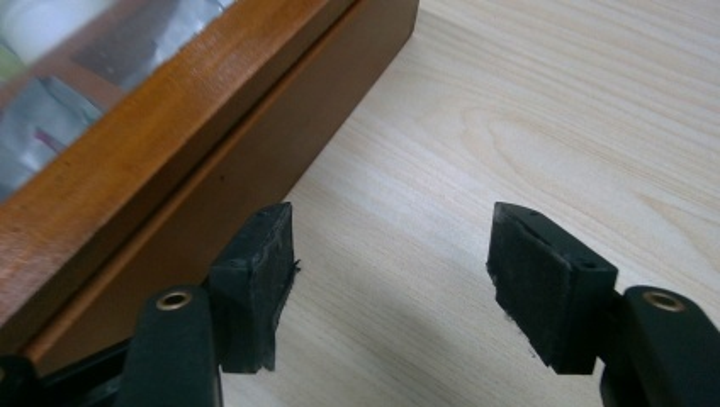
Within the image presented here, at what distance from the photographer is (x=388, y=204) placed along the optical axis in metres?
0.150

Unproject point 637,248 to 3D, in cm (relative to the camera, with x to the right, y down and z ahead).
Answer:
(11.0, 1.7, 14.4)

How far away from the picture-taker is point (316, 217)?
14.7cm

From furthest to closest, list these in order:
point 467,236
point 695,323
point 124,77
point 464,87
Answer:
point 464,87 > point 467,236 > point 124,77 > point 695,323

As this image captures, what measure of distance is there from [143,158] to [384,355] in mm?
95

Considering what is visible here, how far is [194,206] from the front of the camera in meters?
0.098

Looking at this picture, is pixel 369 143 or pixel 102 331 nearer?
pixel 102 331

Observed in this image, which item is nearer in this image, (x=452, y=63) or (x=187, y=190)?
(x=187, y=190)

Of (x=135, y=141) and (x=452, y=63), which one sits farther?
(x=452, y=63)

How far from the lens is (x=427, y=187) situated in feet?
0.505

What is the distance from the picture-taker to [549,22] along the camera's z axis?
7.84 inches

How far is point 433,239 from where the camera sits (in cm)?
14.4

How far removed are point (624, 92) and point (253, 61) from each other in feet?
0.585

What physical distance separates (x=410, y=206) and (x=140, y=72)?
0.106 meters

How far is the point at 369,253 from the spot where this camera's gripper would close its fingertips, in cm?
3.1

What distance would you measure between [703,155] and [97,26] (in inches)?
9.69

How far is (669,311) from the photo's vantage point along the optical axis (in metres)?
0.060

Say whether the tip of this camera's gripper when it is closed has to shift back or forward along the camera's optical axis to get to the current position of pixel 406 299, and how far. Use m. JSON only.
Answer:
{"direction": "forward", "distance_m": 0.022}

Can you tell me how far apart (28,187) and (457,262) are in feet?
0.421

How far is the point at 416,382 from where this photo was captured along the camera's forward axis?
0.401 feet

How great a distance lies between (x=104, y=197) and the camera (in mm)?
80

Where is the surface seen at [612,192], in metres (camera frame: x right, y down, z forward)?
(0.107, -0.005, 0.155)

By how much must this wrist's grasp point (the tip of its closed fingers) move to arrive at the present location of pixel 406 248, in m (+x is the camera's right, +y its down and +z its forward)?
(0.010, 0.009, 0.030)

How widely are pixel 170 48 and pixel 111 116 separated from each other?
1.87 inches

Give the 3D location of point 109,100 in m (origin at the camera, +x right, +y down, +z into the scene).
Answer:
(-0.072, -0.030, 0.106)

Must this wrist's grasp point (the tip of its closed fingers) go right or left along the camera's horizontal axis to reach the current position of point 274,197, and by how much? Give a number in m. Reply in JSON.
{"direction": "left", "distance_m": 0.041}

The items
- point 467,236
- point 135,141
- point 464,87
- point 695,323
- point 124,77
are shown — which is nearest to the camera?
point 695,323
